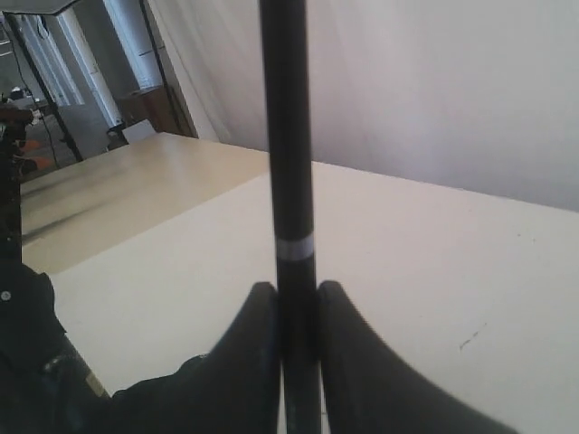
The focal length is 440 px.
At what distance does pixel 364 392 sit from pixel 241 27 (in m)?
1.499

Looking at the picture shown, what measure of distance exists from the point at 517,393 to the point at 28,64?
338.0 cm

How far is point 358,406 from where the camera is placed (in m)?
0.065

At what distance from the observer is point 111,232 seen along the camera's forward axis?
1.113 metres

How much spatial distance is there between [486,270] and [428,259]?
0.077 m

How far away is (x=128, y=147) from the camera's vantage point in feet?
7.996

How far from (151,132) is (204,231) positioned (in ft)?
8.425

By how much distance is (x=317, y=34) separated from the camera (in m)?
1.073

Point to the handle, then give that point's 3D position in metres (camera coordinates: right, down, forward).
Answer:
(287, 136), at (0.000, -0.012, 0.088)

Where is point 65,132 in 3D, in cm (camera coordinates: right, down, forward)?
(-150.2, -44.5, 303.0)

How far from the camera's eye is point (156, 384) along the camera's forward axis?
0.980 feet

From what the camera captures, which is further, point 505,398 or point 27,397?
point 505,398

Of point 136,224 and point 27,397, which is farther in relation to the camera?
point 136,224

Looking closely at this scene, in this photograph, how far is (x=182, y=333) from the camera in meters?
0.601

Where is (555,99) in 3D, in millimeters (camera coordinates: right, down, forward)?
(385, -142, 649)

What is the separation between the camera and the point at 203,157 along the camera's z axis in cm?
161.3

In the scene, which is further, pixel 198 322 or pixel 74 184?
pixel 74 184

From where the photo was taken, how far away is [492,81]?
72.3cm
